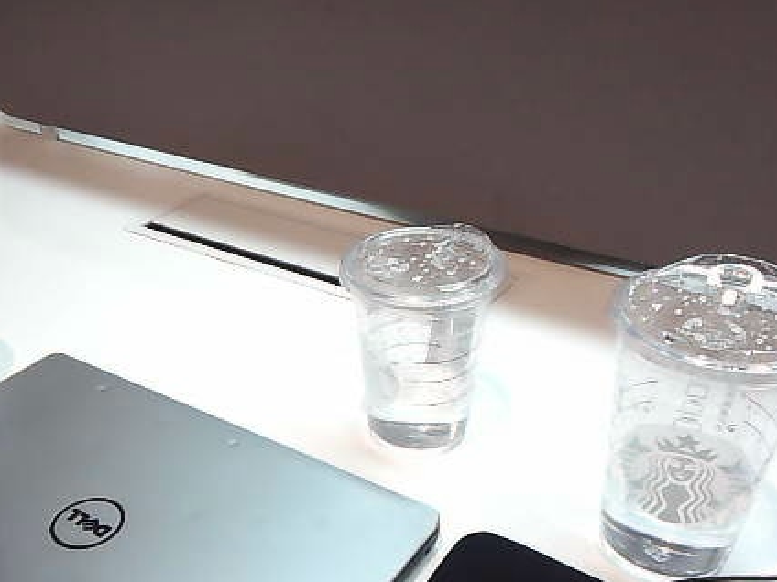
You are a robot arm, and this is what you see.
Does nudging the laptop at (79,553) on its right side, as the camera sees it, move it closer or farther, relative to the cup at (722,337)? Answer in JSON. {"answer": "farther"}
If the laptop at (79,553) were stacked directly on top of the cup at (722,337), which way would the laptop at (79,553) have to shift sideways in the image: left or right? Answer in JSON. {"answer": "right"}
